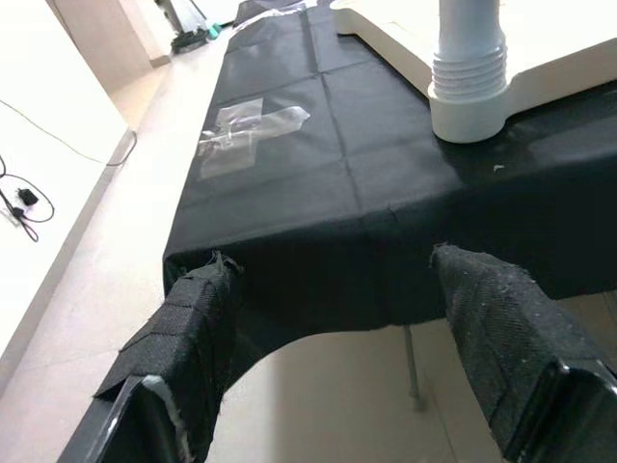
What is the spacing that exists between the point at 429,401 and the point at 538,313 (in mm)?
891

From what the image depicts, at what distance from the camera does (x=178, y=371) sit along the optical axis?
0.213 feet

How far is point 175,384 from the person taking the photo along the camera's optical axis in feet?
0.211

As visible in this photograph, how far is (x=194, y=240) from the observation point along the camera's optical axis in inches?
11.43

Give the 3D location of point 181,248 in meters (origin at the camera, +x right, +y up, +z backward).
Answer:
(-0.097, -0.010, -0.287)

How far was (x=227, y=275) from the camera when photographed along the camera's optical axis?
3.70 inches

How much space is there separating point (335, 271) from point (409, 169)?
0.094 meters

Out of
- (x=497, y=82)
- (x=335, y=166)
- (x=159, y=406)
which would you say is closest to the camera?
(x=159, y=406)

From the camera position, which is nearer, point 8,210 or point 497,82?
point 497,82

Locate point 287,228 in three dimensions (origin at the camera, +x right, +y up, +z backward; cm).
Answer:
(-1.9, 0.4, -27.7)

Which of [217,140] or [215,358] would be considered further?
[217,140]

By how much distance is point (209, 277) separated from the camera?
8.9 centimetres

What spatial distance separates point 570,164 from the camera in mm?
253

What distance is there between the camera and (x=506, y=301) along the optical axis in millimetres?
73

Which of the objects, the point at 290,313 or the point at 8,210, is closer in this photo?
the point at 290,313

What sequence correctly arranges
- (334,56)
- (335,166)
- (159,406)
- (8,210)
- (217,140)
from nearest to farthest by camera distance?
1. (159,406)
2. (335,166)
3. (217,140)
4. (334,56)
5. (8,210)

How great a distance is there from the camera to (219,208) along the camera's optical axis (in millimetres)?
315

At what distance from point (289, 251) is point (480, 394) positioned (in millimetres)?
197

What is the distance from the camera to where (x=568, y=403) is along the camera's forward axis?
2.41 inches

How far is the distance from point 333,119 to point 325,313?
0.192m

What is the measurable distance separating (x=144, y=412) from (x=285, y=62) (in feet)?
1.764

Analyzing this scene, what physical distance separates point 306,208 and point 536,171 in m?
0.156

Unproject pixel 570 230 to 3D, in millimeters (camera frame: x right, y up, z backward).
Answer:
(166, 3, -257)
